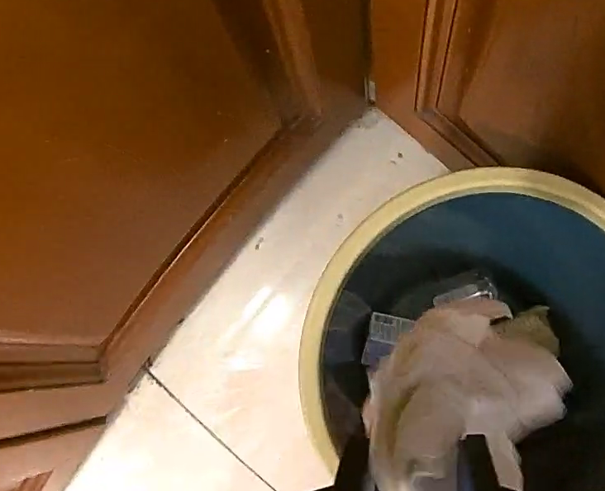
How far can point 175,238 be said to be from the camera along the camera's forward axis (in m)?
0.392

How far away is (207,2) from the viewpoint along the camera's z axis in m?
0.233

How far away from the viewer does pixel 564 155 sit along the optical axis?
304mm

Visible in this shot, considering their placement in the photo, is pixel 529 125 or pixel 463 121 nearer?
pixel 529 125

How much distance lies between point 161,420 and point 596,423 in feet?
1.382

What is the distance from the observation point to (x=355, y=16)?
1.153ft

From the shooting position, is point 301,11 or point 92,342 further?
point 92,342

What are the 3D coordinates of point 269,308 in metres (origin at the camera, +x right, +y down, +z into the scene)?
(-0.033, 0.063, 0.515)

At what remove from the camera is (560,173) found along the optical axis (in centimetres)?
32.5

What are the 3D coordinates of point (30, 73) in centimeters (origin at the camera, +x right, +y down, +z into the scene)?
(-11.2, -7.2, 17.8)

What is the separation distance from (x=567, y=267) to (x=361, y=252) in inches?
6.69

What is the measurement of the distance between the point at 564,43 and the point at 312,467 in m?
0.435

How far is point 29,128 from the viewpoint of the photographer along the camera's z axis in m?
0.197

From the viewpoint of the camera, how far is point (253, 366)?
0.506 m

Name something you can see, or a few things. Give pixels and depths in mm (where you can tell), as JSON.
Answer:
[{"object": "round bin", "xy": [319, 343], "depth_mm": 274}, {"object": "light tiled floor", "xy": [211, 417], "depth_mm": 502}, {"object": "crumpled white tissue", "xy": [459, 384]}]

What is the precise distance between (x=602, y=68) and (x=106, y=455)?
0.573 meters

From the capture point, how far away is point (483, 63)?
11.75 inches

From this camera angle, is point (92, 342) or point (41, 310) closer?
point (41, 310)
